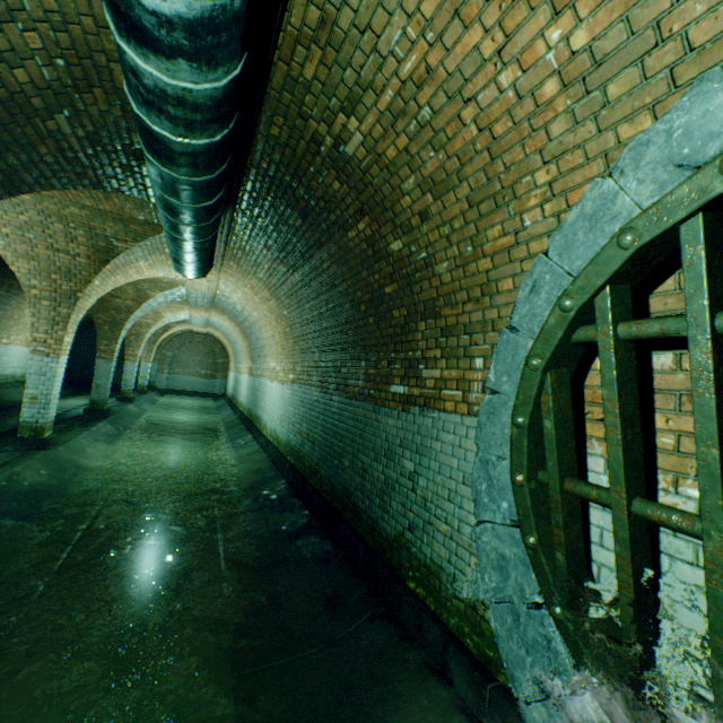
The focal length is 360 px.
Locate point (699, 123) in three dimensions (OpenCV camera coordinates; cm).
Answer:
(125, -88, 133)

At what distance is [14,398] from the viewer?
49.4 ft

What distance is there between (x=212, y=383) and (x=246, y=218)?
23758 mm

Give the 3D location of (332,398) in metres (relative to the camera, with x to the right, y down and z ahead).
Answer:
(-0.46, 0.59, 5.83)

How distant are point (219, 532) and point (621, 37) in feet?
20.5

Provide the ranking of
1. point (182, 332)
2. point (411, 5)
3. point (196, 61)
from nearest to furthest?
point (196, 61) < point (411, 5) < point (182, 332)

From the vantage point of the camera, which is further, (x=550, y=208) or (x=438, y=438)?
(x=438, y=438)

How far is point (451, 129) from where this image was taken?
2420mm

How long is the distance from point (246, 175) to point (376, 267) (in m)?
1.99

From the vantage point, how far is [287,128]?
133 inches

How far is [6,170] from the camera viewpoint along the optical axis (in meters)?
3.47

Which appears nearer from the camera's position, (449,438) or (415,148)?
(415,148)

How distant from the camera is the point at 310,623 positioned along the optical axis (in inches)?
135

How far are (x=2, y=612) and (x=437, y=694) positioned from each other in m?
3.74

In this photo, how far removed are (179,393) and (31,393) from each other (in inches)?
795

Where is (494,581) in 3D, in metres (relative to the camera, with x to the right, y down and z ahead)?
(0.78, 1.29, 2.13)

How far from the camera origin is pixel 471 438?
9.37ft

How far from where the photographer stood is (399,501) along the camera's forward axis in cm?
369

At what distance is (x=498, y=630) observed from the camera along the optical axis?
6.73ft

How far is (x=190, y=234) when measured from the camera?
12.7 ft

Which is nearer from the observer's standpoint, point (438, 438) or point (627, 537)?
point (627, 537)

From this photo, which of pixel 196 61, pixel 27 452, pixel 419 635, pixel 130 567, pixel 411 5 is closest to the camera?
pixel 196 61

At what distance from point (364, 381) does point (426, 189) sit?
2.54 meters
